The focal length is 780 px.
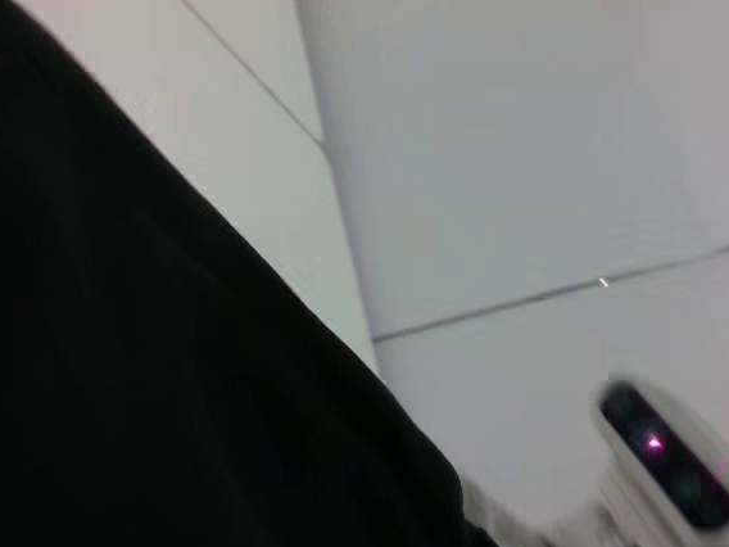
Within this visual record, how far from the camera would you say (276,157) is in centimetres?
56.3

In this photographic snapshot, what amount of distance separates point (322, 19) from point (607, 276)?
34.1 cm

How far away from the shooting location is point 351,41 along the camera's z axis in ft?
2.338

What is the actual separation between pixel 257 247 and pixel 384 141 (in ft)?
0.881

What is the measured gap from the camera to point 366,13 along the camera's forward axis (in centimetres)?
71.1

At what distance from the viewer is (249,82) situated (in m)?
0.549

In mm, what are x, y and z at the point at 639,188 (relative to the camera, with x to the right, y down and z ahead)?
(226, -70, 652)

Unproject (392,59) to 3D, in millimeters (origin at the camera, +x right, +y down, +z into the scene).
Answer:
(25, -191, 703)

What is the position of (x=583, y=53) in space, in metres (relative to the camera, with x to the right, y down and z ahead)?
(0.184, -0.185, 0.667)

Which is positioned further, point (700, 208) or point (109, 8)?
point (700, 208)

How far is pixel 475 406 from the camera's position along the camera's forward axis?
67.1 cm

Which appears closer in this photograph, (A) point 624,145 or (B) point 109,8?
(B) point 109,8

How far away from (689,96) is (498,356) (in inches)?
10.34

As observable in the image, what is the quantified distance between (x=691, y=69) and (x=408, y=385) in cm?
35.0

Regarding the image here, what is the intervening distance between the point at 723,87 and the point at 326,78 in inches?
13.11

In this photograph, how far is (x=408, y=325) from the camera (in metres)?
0.686

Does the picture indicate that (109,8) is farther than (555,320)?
No

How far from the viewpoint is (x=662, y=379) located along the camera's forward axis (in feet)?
2.109

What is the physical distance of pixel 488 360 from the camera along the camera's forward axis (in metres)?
0.671

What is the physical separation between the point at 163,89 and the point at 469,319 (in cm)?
36.5

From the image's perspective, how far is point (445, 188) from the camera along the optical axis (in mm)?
686
